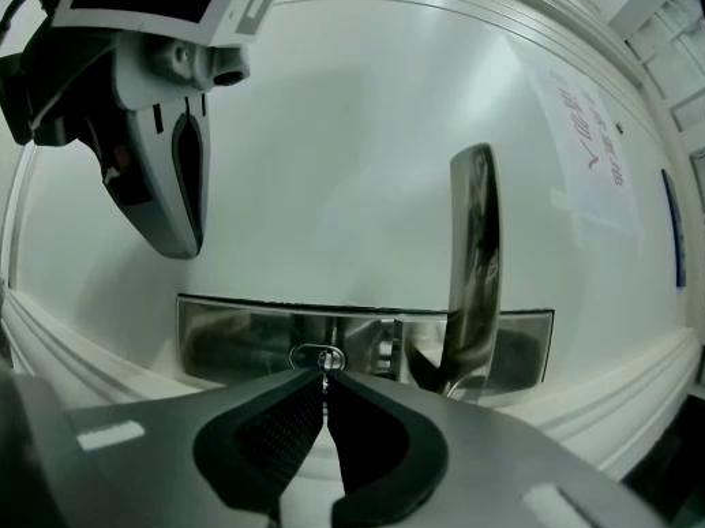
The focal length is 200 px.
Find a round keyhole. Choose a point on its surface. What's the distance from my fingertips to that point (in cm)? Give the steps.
Where the fingertips would meet: at (323, 366), depth ~ 10.7 cm
Round keyhole: at (315, 358), depth ~ 13.3 cm
Ahead = object depth - fingertip depth = 13.3 - 10.7 = 2.6 cm
Right of the fingertips ~ -0.7 cm
Down from the fingertips ~ 0.7 cm
Straight-line distance = sqrt(ahead**2 + right**2 + down**2) = sqrt(2.6**2 + (-0.7)**2 + 0.7**2) = 2.8 cm
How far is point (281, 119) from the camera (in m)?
0.15
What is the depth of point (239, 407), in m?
0.07
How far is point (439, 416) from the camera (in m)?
0.06
